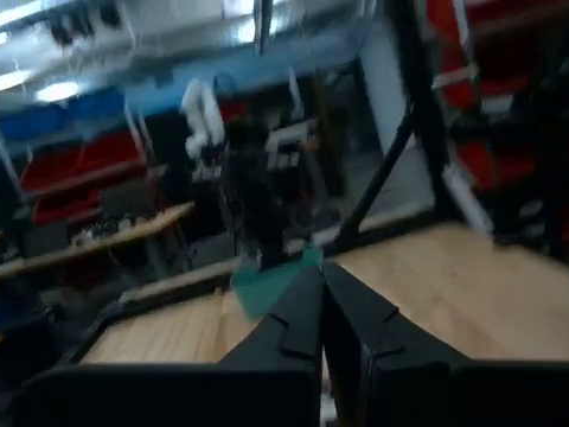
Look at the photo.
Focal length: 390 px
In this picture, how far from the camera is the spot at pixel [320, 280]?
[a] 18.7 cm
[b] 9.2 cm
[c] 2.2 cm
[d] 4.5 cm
b
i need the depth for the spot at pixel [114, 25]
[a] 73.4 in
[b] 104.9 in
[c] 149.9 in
c
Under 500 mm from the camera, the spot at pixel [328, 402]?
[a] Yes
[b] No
a
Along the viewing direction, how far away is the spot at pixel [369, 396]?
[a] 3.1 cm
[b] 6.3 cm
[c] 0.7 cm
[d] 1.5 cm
b
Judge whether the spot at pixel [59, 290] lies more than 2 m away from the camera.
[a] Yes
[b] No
a
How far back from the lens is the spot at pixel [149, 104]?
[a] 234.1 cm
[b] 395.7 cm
b
